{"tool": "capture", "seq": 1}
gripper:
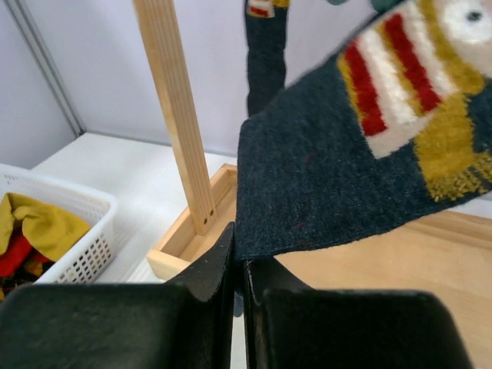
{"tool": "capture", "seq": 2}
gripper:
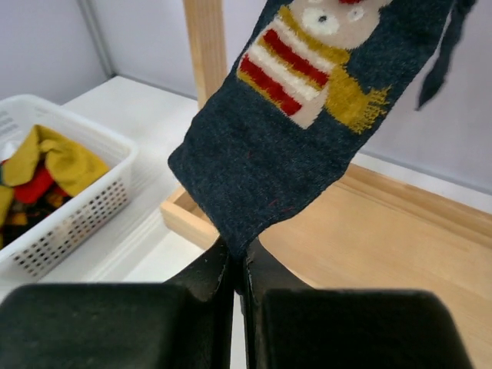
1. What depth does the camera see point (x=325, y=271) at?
40.3 cm
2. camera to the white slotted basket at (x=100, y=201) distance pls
42.3 cm
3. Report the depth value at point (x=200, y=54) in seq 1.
59.9 cm
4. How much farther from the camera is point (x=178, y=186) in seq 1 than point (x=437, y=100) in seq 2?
14.8 cm
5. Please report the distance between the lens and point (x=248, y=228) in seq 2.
10.5 cm
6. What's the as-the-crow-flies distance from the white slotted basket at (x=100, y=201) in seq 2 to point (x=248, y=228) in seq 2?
38.0 cm
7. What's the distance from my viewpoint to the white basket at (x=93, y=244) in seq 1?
41.7 cm
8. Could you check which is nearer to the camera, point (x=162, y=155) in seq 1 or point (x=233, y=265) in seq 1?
point (x=233, y=265) in seq 1
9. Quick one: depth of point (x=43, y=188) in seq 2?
43.9 cm
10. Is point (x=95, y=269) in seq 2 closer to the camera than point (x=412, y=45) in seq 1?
no
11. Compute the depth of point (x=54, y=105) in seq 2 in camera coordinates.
53.4 cm
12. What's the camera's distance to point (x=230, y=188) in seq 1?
58.2 cm
